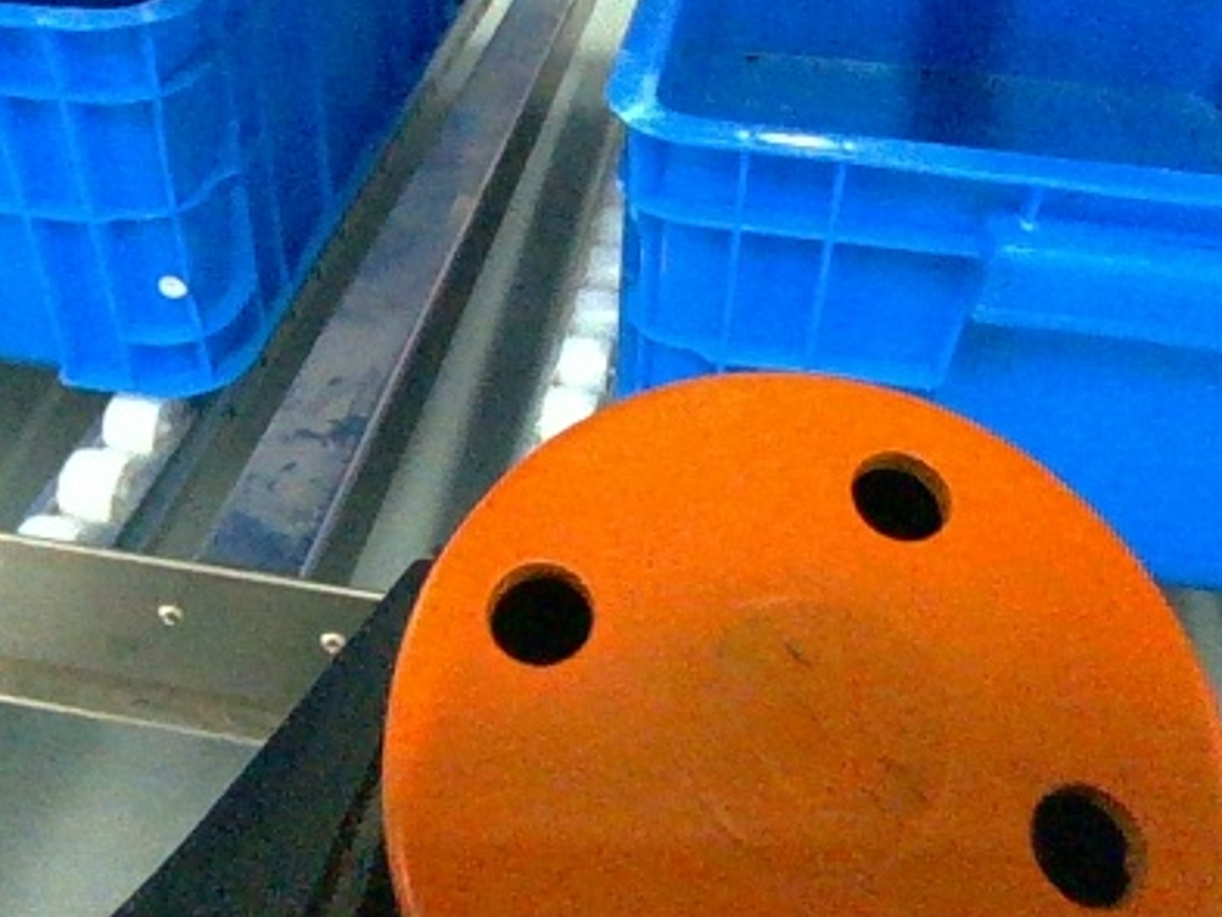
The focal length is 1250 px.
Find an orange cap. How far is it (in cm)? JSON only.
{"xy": [803, 722], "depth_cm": 6.5}
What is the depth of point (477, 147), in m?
0.622
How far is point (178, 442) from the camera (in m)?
0.487
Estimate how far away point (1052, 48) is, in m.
0.711
